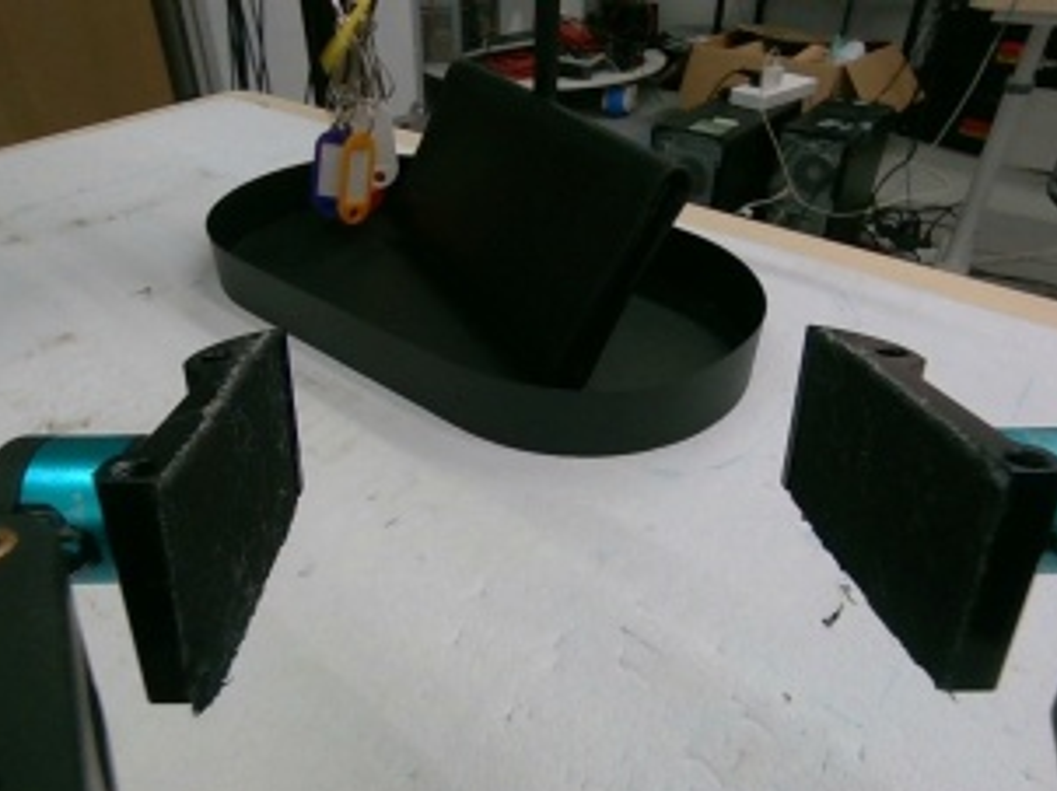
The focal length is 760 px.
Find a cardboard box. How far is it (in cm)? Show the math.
Position in the image: (736, 50)
Endpoints: (688, 67), (912, 71)
Apparent size = sqrt((912 - 688)^2 + (71 - 67)^2) = 224 px
Actual size: about 65.4 cm
Distance from the camera = focal length * actual size / apparent size = 760 * 65.4 / 224 = 221.9 cm
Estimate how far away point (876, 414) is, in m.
0.090
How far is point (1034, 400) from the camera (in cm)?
30.0
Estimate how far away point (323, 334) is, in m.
0.329
